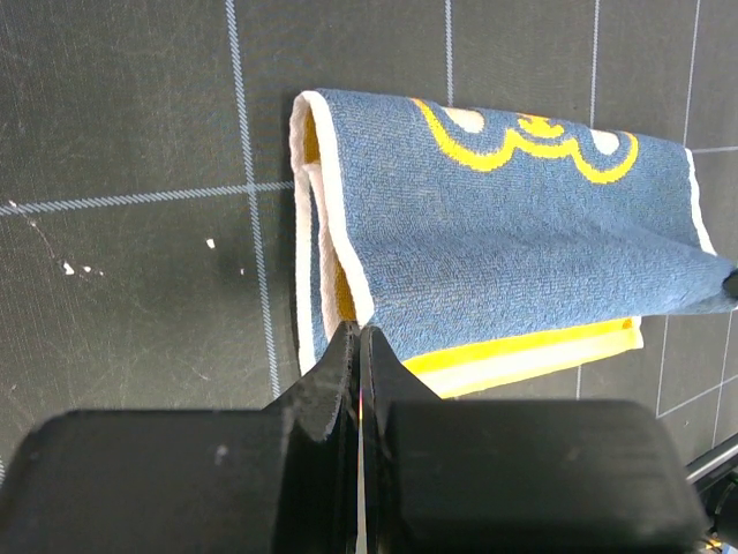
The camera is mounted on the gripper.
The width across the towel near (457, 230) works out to 135 millimeters.
